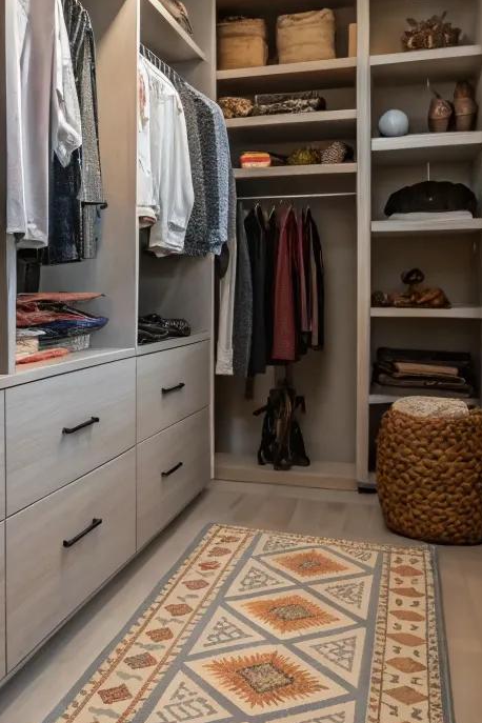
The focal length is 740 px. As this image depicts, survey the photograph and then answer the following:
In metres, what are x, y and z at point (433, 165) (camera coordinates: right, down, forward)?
(0.92, -0.97, 3.73)

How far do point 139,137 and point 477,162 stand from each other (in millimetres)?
1861

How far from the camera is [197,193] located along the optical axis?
9.47ft

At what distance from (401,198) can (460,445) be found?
1287 millimetres

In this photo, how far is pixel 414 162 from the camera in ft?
12.1

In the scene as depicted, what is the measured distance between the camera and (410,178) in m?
3.77

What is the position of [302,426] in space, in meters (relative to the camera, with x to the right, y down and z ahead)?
(0.30, 0.33, 3.96)

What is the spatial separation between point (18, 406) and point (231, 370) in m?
1.96

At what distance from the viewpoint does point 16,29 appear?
1581 mm

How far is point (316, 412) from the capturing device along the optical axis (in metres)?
3.96

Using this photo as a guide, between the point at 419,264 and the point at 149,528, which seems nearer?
the point at 149,528

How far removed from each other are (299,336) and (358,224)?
1.94 feet

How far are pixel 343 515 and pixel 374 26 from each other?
7.88 feet

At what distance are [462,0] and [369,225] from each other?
4.06 feet

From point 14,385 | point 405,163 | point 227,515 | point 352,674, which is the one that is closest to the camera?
point 14,385

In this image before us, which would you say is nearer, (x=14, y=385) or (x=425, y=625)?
(x=14, y=385)

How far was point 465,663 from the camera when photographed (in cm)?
195

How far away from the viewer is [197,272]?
328 centimetres

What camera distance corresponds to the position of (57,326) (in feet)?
6.47

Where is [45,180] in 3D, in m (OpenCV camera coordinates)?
(-0.47, -0.44, 1.70)

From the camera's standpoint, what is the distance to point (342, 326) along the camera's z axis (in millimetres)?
3911

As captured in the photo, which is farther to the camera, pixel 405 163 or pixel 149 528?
pixel 405 163

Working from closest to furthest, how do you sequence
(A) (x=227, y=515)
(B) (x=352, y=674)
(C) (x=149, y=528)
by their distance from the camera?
(B) (x=352, y=674) → (C) (x=149, y=528) → (A) (x=227, y=515)
